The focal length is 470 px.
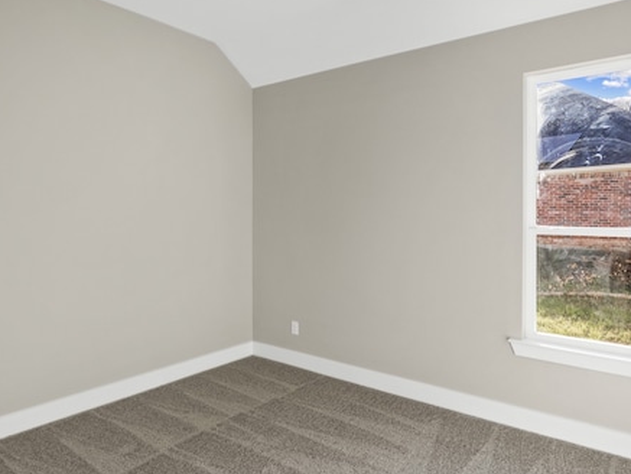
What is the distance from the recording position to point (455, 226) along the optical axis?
3254mm

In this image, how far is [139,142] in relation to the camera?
3483mm

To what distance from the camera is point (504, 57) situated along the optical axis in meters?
2.99

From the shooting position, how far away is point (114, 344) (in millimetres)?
3412

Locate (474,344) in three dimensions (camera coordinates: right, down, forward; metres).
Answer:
(1.07, 0.72, 3.21)

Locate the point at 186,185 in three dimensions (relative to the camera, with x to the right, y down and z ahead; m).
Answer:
(-1.07, -0.43, 3.85)

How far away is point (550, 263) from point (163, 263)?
2.79 m

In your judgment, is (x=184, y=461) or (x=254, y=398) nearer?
(x=184, y=461)

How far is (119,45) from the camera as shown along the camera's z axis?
10.9ft

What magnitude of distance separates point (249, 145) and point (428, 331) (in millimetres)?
2332

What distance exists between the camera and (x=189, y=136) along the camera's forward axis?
151 inches

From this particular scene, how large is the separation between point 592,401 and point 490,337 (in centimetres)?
65

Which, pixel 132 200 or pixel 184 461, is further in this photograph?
pixel 132 200

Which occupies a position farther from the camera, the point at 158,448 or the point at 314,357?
the point at 314,357

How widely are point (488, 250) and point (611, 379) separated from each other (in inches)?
38.7

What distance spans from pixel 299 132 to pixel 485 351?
90.0 inches

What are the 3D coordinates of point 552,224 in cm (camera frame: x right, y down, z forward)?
(150, -8, 298)

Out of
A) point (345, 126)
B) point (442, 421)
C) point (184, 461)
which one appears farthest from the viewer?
point (345, 126)

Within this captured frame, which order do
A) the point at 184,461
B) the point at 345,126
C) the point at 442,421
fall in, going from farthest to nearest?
the point at 345,126 → the point at 442,421 → the point at 184,461

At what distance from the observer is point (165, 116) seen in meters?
3.65

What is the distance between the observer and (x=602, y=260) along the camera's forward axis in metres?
2.84

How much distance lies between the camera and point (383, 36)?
3.36m

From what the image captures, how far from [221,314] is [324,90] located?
215 centimetres
